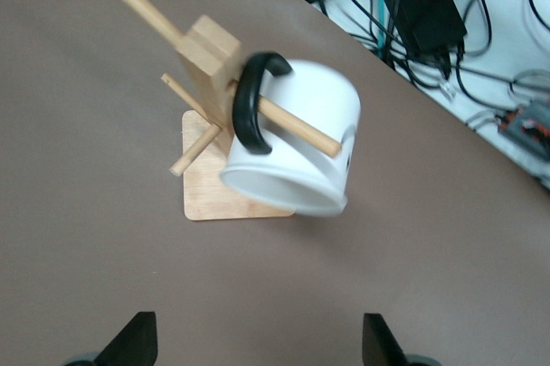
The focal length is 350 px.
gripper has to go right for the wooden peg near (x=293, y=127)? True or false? true
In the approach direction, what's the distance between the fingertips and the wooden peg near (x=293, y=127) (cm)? roughly 3.8 cm
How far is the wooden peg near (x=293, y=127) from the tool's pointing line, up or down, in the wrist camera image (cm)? up: 9.9 cm
